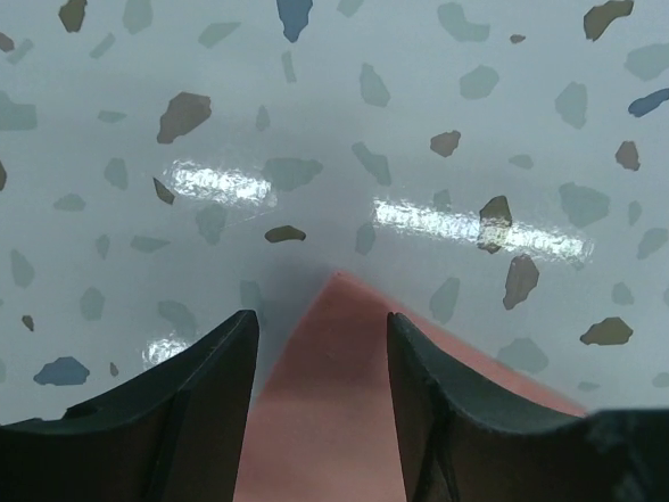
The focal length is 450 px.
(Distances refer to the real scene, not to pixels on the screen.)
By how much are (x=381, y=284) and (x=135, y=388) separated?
0.094 meters

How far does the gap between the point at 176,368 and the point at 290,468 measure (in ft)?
0.308

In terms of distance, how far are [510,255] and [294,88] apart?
9.7 cm

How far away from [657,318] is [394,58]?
13.6 cm

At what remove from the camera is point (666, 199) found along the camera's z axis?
0.157m

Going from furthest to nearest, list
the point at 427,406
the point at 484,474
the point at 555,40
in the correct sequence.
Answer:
the point at 555,40 > the point at 427,406 > the point at 484,474

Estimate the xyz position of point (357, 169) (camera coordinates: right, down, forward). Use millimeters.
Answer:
(8, -29, 155)

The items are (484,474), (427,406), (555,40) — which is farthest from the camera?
(555,40)

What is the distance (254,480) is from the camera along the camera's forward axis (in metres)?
0.168

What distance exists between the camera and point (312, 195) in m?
0.156

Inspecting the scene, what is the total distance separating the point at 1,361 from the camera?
0.536 feet

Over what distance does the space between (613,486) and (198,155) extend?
14.9 cm

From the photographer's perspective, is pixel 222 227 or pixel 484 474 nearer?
pixel 484 474

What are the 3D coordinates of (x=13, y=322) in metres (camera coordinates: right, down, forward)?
(-0.116, 0.026, 0.162)

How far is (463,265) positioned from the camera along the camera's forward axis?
0.522ft

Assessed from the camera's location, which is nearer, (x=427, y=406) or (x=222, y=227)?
(x=427, y=406)

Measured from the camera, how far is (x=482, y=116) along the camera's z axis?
0.153 m

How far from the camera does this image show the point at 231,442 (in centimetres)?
11.2

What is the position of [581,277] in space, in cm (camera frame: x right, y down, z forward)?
(9.1, 1.0, 16.0)

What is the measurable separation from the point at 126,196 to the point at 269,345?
0.073 meters

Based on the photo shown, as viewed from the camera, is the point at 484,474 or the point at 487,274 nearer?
the point at 484,474

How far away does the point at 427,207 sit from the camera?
15.7 cm

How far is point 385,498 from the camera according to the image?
0.169 meters
